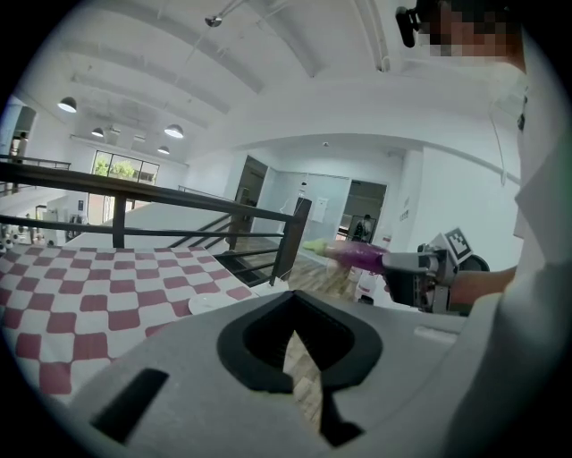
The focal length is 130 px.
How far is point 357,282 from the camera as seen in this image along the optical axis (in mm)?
2734

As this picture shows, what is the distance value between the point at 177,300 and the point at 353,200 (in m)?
4.001

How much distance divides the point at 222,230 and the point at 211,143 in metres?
3.054

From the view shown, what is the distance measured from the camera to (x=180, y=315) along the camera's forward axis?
262mm

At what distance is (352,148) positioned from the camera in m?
3.071

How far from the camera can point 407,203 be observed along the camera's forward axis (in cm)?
145.7

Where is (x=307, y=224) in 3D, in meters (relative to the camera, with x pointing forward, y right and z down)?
(3.803, 0.494, -0.075)

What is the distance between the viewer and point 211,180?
12.002 ft

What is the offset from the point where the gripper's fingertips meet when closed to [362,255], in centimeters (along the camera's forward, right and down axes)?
(10.1, 11.6, -0.6)

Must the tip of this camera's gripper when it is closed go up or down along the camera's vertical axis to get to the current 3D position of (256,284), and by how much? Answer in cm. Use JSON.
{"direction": "down", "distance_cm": 62.5}

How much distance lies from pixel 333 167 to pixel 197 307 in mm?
3883

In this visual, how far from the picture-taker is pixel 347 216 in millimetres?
3681

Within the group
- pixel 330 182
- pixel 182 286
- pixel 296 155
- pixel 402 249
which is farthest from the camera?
pixel 296 155

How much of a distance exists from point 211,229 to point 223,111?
3.704 m

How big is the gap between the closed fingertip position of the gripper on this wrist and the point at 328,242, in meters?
0.129

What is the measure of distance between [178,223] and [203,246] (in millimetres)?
606

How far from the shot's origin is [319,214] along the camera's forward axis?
363.7 cm

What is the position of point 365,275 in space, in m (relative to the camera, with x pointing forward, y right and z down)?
(2.079, 1.295, 0.816)

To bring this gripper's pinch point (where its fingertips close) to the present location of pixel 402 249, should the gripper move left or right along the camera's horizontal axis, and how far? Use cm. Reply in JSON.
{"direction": "right", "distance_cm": 119.5}

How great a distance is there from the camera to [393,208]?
8.580 ft

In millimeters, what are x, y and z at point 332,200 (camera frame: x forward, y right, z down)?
(3476, 1130, -715)

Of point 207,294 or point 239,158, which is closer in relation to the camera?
point 207,294

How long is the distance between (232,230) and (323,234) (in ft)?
7.463

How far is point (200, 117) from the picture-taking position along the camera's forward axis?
3295 mm

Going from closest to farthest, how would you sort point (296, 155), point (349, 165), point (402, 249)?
point (402, 249) → point (349, 165) → point (296, 155)

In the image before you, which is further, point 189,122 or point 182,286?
point 189,122

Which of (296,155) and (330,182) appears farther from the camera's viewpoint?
(296,155)
